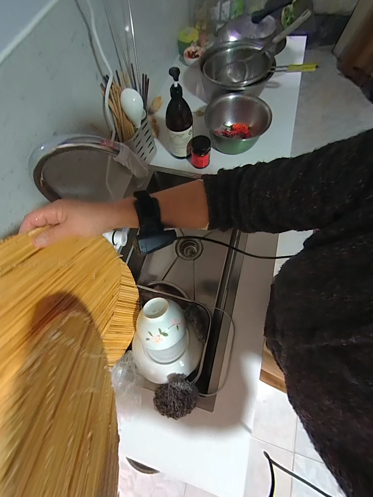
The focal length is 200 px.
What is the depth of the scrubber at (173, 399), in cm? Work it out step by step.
Edges: (192, 381), (160, 414)
Physical size ≈ 10.7 cm
Size in the image = √((192 − 160)² + (414 − 381)²) = 46 px
Depth = focal length × physical size ÷ size in the image = 200 × 10.7 ÷ 46 = 46.5 cm
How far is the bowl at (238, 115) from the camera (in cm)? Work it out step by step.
Edges: (204, 119), (272, 119)
Physical size ≈ 24.9 cm
Size in the image = 272 − 204 = 68 px
Depth = focal length × physical size ÷ size in the image = 200 × 24.9 ÷ 68 = 73.2 cm
